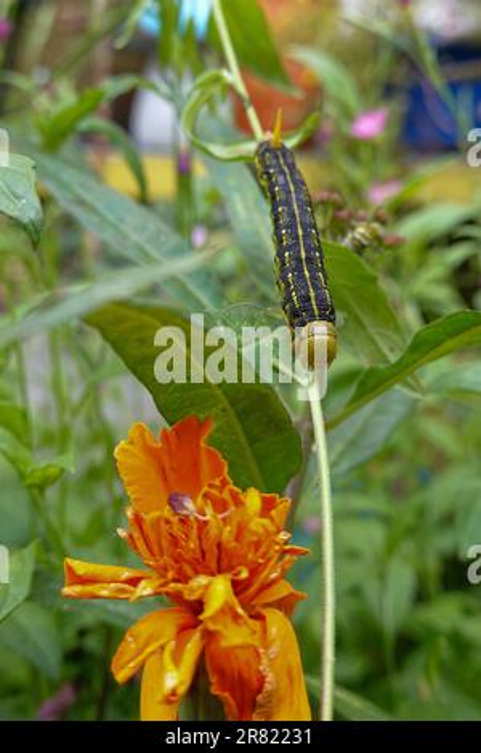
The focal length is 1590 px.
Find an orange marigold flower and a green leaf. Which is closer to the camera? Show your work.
Orange marigold flower: pixel (201, 580), depth ≈ 38.4 cm
Green leaf: pixel (226, 404), depth ≈ 45.1 cm
Comparison: 38.4 < 45.1
Answer: orange marigold flower
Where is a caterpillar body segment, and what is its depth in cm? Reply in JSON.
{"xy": [297, 247], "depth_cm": 42.9}
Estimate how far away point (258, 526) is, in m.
0.387
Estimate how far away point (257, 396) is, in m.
0.453
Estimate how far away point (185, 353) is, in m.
0.430
